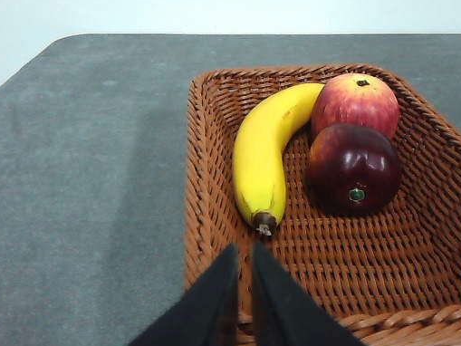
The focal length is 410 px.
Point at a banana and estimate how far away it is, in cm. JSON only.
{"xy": [267, 129], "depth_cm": 32.3}
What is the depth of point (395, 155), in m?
0.29
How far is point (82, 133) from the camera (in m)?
0.42
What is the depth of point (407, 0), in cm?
69.3
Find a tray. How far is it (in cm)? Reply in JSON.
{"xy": [424, 273], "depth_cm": 25.9}
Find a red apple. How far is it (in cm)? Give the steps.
Position in the image: (351, 97)
Opposite edges: (314, 106), (397, 105)
Span in pixels = √((397 - 314)² + (106 - 105)²) = 83 px
Actual span ≈ 6.6 cm
Depth = focal length × actual span / span in pixels = 410 × 6.6 / 83 = 32.6 cm
